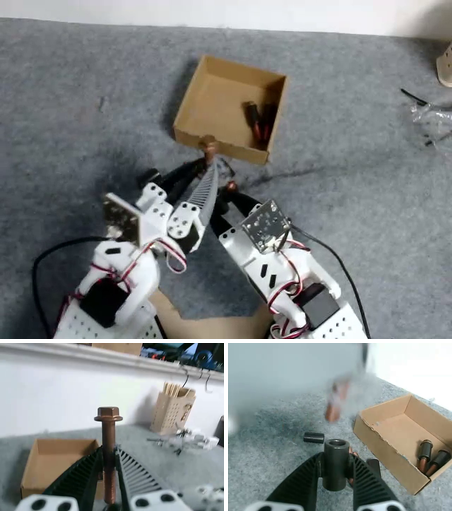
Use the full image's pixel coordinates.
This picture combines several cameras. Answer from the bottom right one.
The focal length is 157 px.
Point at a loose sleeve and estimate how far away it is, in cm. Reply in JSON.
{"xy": [313, 437], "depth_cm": 28.7}
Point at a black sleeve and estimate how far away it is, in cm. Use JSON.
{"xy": [336, 451], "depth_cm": 11.3}
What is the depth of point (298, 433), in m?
0.294
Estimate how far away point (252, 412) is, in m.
0.315
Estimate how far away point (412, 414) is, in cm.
37.2
